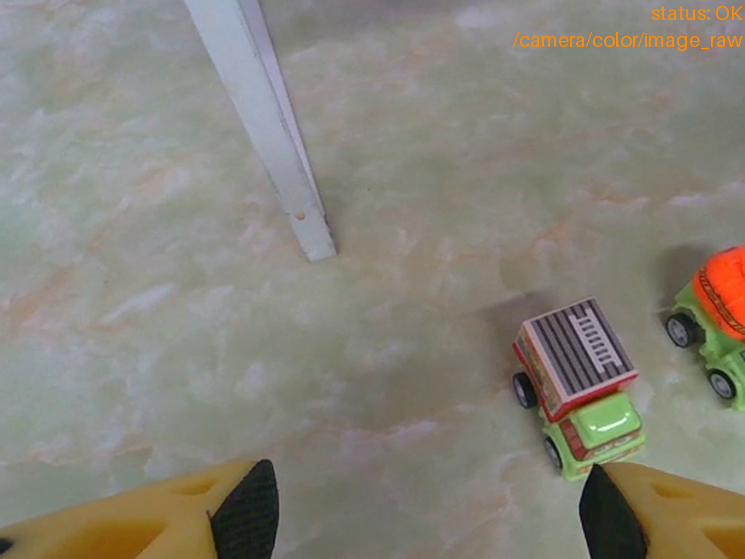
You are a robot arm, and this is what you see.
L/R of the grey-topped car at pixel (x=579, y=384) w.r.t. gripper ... right
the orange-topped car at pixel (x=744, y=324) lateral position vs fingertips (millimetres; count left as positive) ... -100
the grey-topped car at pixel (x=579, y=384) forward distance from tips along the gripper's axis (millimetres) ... 61
